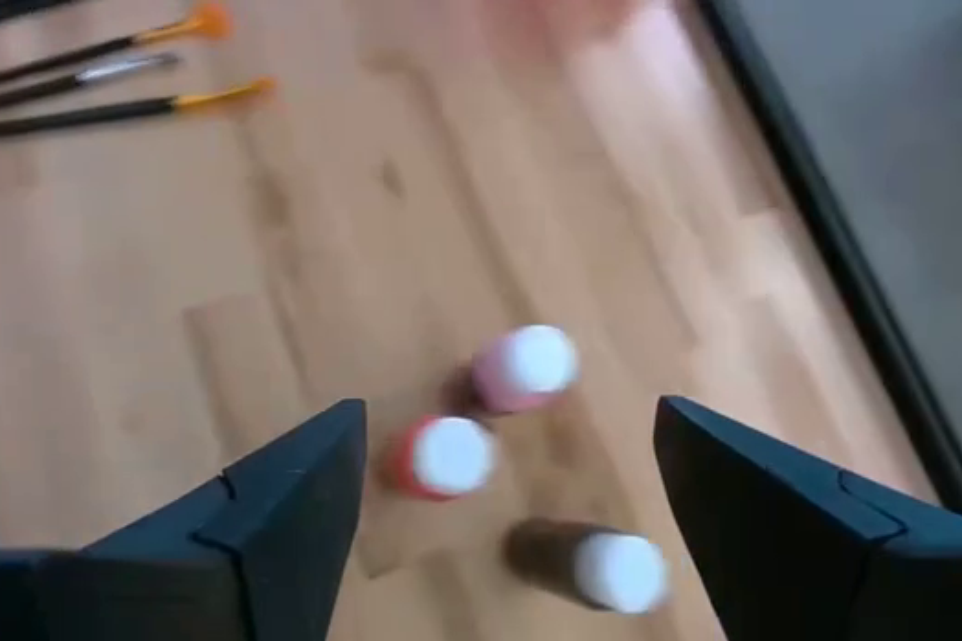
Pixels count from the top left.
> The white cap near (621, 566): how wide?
Roughly 3.5 cm.
